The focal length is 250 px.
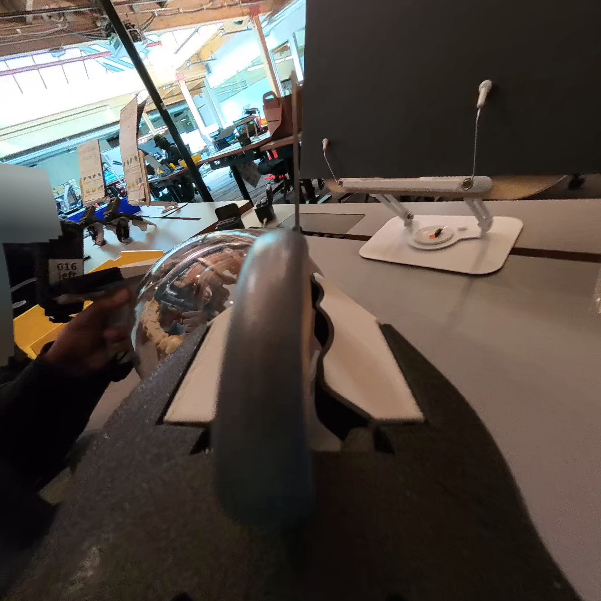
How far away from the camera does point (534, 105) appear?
0.22 m

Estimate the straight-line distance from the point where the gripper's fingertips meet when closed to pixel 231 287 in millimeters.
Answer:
82

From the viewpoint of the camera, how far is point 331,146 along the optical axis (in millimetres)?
418

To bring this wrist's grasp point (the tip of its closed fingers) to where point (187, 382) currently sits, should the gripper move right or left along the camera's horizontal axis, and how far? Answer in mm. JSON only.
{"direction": "left", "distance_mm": 33}

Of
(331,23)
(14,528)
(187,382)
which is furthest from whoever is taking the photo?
(331,23)

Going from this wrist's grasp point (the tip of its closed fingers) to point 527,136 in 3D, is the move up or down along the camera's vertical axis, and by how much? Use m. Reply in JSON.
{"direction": "up", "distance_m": 0.136}

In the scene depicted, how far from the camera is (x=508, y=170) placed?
0.813 feet

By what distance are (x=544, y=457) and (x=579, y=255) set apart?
28.2 cm

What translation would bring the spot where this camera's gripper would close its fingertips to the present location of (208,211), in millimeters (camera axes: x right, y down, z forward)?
(-399, -375, 945)

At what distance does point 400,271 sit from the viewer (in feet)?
1.36

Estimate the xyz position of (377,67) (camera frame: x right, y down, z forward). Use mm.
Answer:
(100, -302, 327)

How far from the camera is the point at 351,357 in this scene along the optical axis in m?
0.08

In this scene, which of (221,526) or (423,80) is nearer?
(221,526)

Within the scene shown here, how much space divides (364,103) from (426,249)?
238 mm

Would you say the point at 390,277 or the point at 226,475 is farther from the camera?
the point at 390,277

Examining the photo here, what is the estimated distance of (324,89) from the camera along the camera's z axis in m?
0.41

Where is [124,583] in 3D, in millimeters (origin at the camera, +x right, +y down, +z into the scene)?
(-26, 42, 38)

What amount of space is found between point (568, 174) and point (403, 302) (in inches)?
7.91

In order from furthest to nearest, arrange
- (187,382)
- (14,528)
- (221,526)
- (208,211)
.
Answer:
(208,211)
(14,528)
(187,382)
(221,526)

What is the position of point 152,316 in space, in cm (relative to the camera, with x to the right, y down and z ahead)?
(-12.5, 1.4, 21.3)

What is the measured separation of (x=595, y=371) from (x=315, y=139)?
0.47 m

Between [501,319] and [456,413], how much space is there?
29.9 centimetres

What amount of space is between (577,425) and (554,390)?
31 millimetres

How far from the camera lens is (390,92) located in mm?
320

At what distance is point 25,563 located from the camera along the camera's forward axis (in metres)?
0.21

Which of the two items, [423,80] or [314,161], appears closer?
[423,80]

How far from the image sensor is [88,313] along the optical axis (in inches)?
11.47
